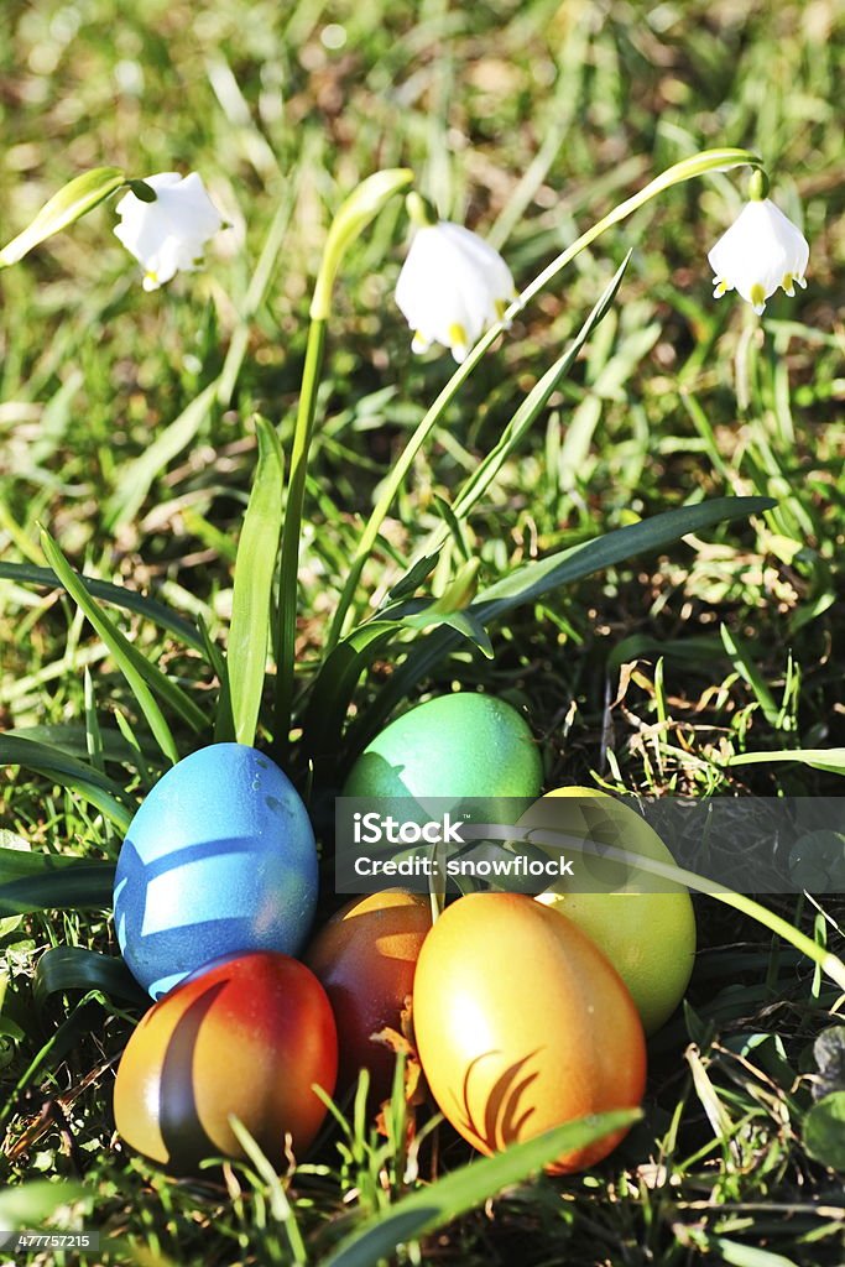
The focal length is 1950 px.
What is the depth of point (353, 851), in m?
0.443
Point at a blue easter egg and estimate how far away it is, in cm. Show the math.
Location: (213, 867)
Opposite edges: (150, 992), (271, 761)
Span in pixels = √((271 − 150)² + (992 − 761)²) = 261 px
Real span ≈ 5.5 cm
Distance from the camera = focal length × real span ÷ span in pixels = 1950 × 5.5 ÷ 261 = 41.1 cm
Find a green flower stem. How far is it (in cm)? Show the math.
Location: (304, 416)
Opposite edges: (278, 750), (375, 172)
Span in pixels = √((375 − 278)² + (750 − 172)²) = 586 px
Real span ≈ 12.1 cm
Distance from the camera = focal length × real span ÷ span in pixels = 1950 × 12.1 ÷ 586 = 40.3 cm
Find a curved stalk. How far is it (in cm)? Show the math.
Location: (481, 348)
Opposite edges: (325, 651), (705, 150)
Span in pixels = √((705 − 325)² + (651 − 150)²) = 629 px
Real span ≈ 13.3 cm
Distance from the camera = focal length × real span ÷ span in pixels = 1950 × 13.3 ÷ 629 = 41.2 cm
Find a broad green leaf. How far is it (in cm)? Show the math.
Location: (548, 580)
Opposite edges: (351, 736), (766, 496)
Span in pixels = √((766 − 351)² + (736 − 496)²) = 479 px
Real span ≈ 11.2 cm
Distance from the camera = focal length × real span ÷ span in pixels = 1950 × 11.2 ÷ 479 = 45.6 cm
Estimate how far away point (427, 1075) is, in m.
0.397
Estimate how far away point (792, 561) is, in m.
0.522
